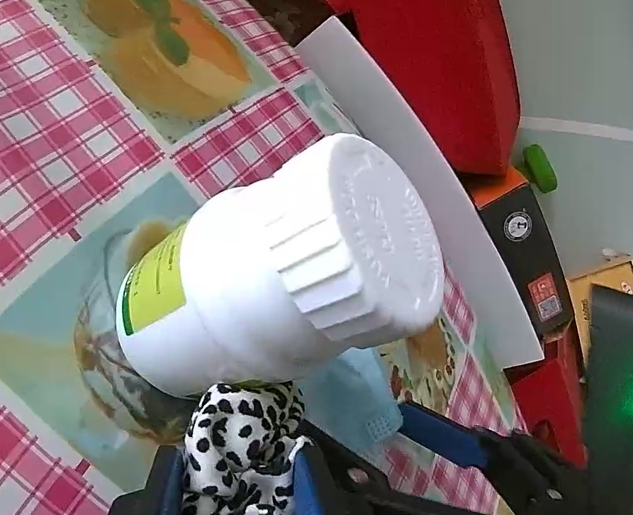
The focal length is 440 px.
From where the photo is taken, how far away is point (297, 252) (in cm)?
8.9

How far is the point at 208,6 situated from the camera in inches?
10.15

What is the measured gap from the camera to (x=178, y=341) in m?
0.11

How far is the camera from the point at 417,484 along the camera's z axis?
0.789 ft

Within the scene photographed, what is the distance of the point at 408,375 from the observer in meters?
0.27

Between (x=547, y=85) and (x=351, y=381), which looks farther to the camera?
(x=547, y=85)

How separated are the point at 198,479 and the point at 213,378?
0.03m

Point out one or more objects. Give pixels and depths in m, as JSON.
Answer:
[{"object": "mask", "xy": [354, 389], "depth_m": 0.192}, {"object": "white-capped bottle", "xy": [279, 272], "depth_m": 0.091}]

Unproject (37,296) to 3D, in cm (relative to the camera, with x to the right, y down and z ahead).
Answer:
(-9.2, 1.0, 12.4)

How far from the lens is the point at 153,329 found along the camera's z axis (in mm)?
120

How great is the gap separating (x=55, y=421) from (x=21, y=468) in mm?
20

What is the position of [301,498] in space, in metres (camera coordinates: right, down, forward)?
(-0.002, 0.057, 0.093)

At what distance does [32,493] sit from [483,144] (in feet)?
1.31

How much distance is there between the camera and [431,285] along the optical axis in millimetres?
106

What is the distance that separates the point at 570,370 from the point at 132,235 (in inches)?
23.65

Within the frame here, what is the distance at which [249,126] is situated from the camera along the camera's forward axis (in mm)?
237

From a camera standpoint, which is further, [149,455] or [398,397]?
[398,397]
